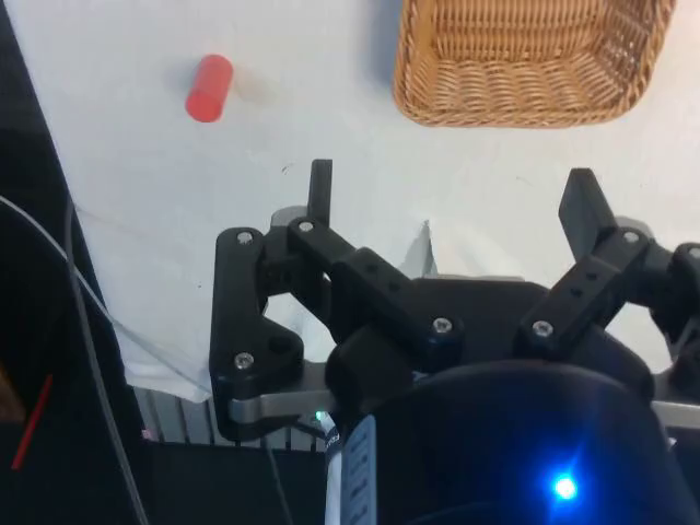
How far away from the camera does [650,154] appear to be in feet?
2.059

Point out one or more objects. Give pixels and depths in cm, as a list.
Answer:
- wicker basket (524,78): 54.6 cm
- red cylinder (210,86): 53.7 cm

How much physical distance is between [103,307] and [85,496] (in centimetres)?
40.5

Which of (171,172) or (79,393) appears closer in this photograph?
(171,172)

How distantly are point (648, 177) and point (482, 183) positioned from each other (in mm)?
157

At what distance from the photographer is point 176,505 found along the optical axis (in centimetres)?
104.6

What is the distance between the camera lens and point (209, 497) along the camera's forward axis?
3.456ft

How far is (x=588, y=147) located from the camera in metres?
0.625

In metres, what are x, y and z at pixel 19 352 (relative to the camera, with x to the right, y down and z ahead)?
(-0.605, 0.143, 1.221)

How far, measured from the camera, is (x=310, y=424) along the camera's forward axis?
1.018m

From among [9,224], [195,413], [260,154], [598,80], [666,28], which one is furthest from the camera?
[9,224]

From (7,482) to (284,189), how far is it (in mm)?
763

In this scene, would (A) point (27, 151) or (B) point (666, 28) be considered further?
(A) point (27, 151)

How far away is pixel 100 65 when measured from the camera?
0.583m

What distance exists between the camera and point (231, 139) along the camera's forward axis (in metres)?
0.634

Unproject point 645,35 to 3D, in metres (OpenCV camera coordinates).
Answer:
(0.213, -0.173, 0.486)

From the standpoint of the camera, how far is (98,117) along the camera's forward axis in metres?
0.624

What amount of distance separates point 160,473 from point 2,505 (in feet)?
0.849
